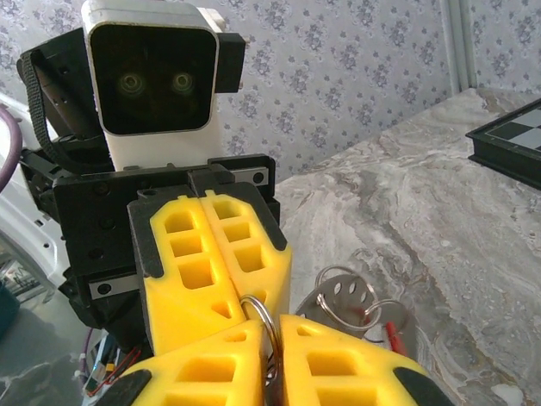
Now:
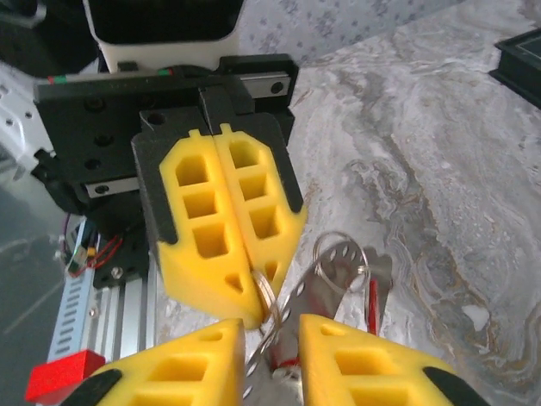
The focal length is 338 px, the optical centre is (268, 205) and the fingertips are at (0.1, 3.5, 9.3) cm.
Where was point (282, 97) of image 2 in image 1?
[265, 187]
